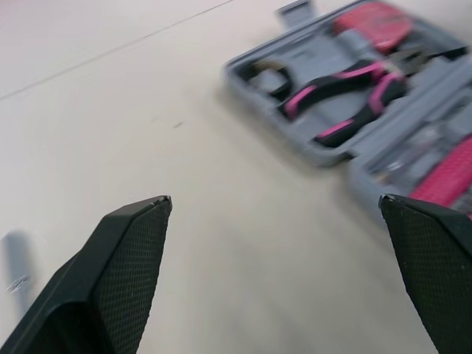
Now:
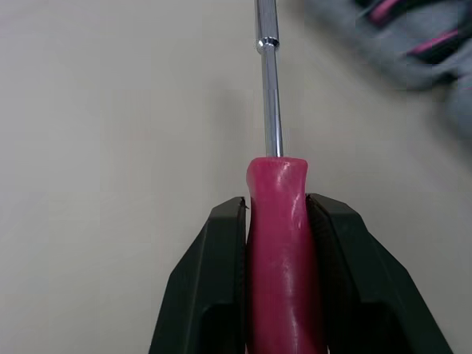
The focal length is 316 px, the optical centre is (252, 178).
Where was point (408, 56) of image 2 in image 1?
[315, 140]
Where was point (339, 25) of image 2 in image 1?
[261, 114]
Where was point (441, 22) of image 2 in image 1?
[344, 112]
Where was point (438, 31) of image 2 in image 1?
[342, 119]
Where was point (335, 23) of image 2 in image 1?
[258, 112]
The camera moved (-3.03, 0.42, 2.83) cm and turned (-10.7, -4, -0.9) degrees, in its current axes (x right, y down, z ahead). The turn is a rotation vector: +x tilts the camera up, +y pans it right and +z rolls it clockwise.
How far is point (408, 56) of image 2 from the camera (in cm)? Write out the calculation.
In image 1: (315, 140)
Lens distortion: small
Without the rotation = (315, 140) rotated by (10.7, 4, 0.9) degrees = (343, 78)
Disparity in x = 343 - 408 = -65 px
Pixels from centre = 343 - 252 = 91 px
Depth = (focal length * move right - pixels from centre * move ahead) / disparity = (316 * (-3.03) - 91 * 2.83) / (-65) = (-957.48 - 257.53) / (-65) = -1215.01 / (-65) = 18.7 cm
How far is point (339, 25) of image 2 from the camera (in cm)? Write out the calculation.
In image 1: (261, 114)
Lens distortion: small
Without the rotation = (261, 114) rotated by (10.7, 4, 0.9) degrees = (286, 49)
Disparity in x = 286 - 339 = -53 px
Pixels from centre = 286 - 252 = 34 px
Depth = (focal length * move right - pixels from centre * move ahead) / disparity = (316 * (-3.03) - 34 * 2.83) / (-53) = (-957.48 - 96.22) / (-53) = -1053.7 / (-53) = 19.9 cm
